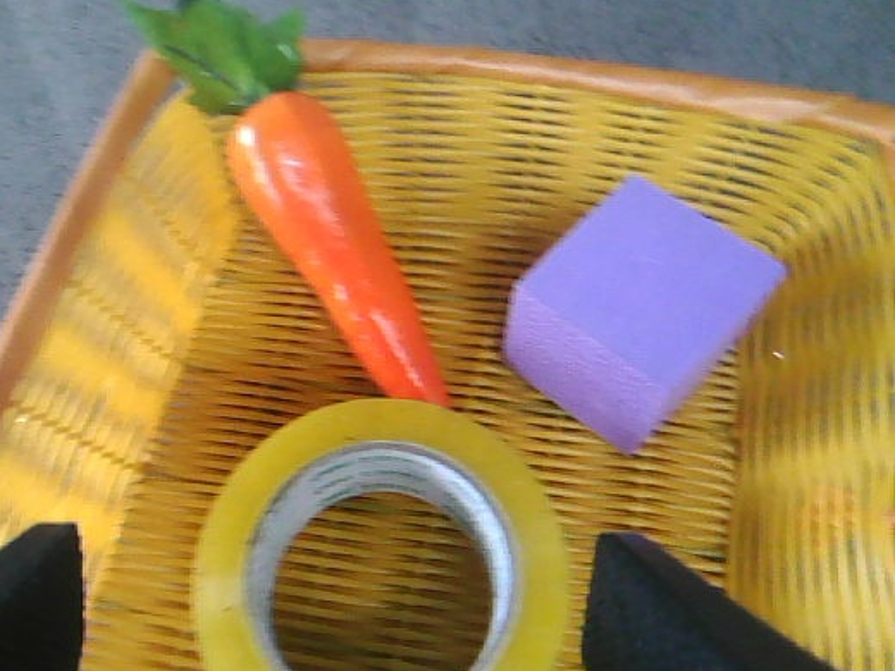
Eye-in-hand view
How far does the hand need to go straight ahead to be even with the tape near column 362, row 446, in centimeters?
14.6 cm.
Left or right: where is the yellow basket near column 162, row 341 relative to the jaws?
Left.
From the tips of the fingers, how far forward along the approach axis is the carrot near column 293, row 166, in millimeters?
214 mm.
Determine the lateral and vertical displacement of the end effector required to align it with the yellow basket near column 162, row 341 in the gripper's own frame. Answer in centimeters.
Left by 7.2 cm and down by 2.8 cm.
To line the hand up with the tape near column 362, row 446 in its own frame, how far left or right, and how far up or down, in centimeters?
Right by 0.3 cm and down by 4.2 cm.
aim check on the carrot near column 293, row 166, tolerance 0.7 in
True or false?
False.
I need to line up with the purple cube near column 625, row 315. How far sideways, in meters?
Right by 0.085 m.
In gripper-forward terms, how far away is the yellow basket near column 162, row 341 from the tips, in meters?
0.209 m.
